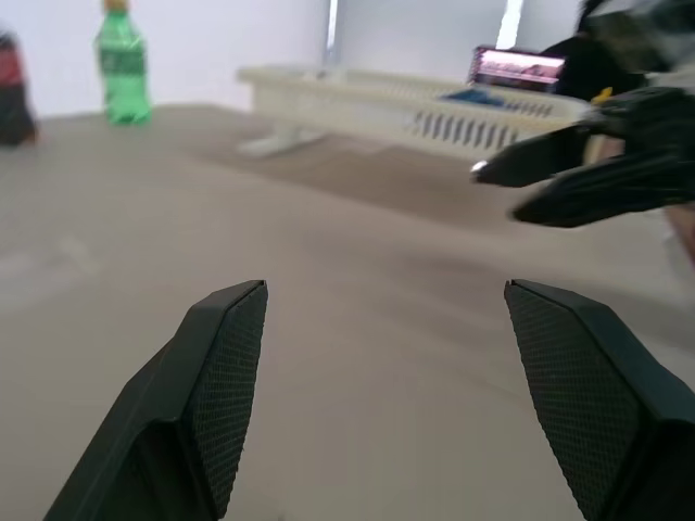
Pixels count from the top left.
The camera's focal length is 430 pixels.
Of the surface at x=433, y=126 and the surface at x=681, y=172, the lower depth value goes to the surface at x=681, y=172.
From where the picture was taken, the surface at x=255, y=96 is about 43.8 cm away.
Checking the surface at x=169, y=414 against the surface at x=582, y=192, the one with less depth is the surface at x=169, y=414.
